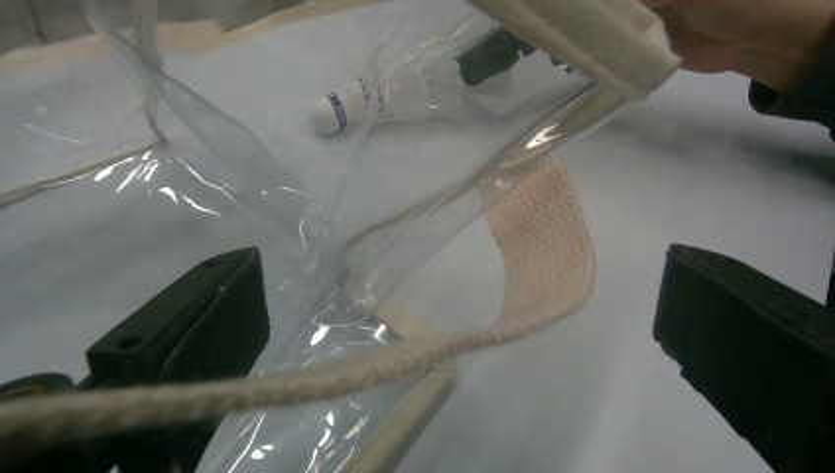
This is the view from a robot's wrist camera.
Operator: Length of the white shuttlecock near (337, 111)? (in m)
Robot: 0.046
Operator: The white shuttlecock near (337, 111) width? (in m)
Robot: 0.026
